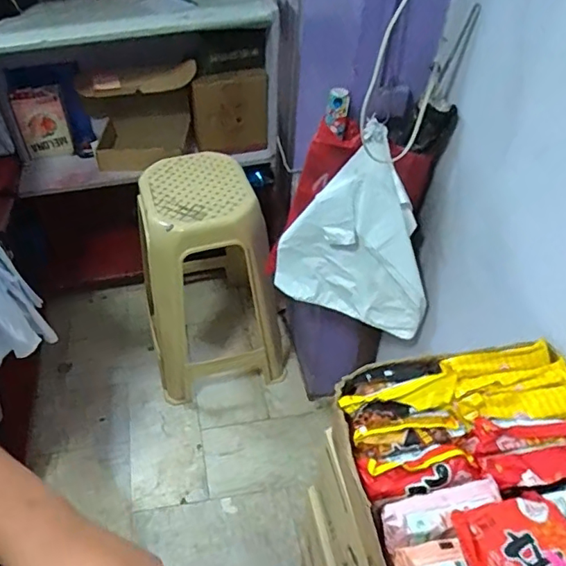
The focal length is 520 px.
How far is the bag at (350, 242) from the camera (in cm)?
99.0
